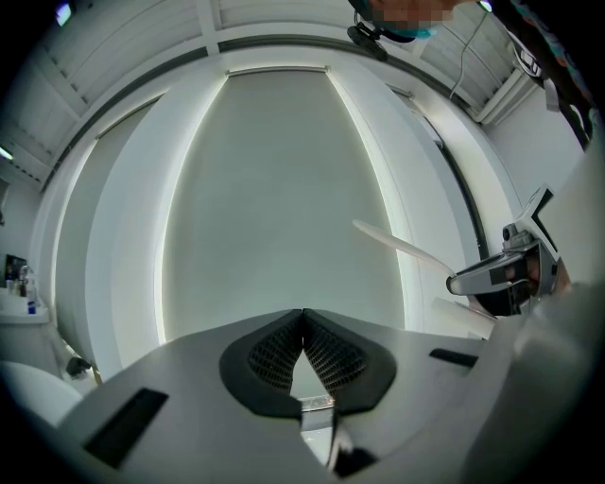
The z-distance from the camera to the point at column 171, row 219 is 0.400 m.
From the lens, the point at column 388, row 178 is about 0.455 m away.
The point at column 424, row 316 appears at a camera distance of 0.324 m.
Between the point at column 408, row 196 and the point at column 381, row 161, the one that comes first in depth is the point at column 408, row 196.
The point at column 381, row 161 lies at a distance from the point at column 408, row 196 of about 0.190 m.
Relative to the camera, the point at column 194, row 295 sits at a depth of 0.357 m.
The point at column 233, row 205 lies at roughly 0.423 m from the camera.
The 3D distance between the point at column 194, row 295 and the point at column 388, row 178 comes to 0.765 m.
